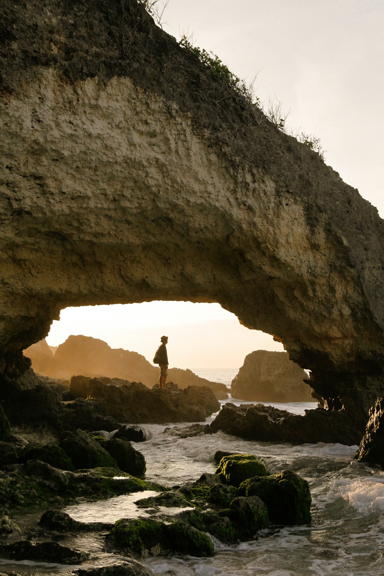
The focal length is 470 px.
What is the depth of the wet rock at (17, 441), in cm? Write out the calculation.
Edge pixels: (7, 436), (27, 445)
True size ≈ 32.5 cm
Size in pixels = √((27 − 7)² + (445 − 436)²) = 22 px
Depth = focal length × true size ÷ size in pixels = 470 × 32.5 ÷ 22 = 694.3 cm
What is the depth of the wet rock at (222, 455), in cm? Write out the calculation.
Edge pixels: (216, 464), (233, 452)
True size ≈ 37.2 cm
Size in pixels = √((233 − 216)² + (464 − 452)²) = 21 px
Depth = focal length × true size ÷ size in pixels = 470 × 37.2 ÷ 21 = 832.6 cm
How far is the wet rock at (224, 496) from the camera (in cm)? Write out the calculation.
Edge pixels: (206, 496), (238, 496)
True size ≈ 38.7 cm
Size in pixels = 238 − 206 = 32 px
Depth = focal length × true size ÷ size in pixels = 470 × 38.7 ÷ 32 = 568.4 cm
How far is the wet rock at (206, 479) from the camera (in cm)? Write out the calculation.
Edge pixels: (196, 480), (221, 483)
True size ≈ 34.4 cm
Size in pixels = √((221 − 196)² + (483 − 480)²) = 25 px
Depth = focal length × true size ÷ size in pixels = 470 × 34.4 ÷ 25 = 646.7 cm
